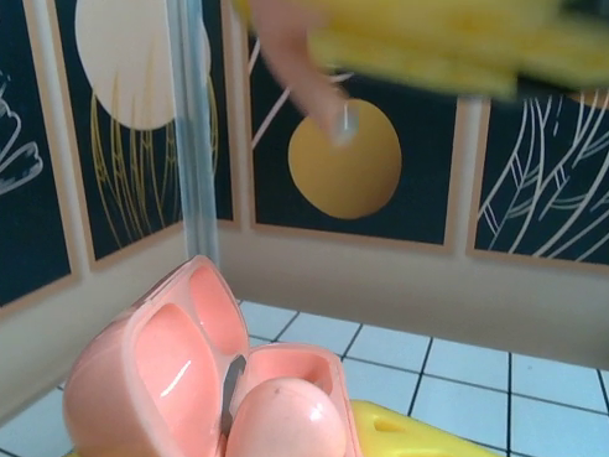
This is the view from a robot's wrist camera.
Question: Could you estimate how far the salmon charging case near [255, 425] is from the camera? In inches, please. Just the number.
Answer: 2.4

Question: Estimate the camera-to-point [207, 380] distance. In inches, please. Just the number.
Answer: 2.8

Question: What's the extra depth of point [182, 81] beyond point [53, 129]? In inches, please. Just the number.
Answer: 8.0

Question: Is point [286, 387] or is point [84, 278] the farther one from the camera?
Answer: point [84, 278]

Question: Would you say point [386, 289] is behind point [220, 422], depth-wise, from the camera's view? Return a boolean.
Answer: true

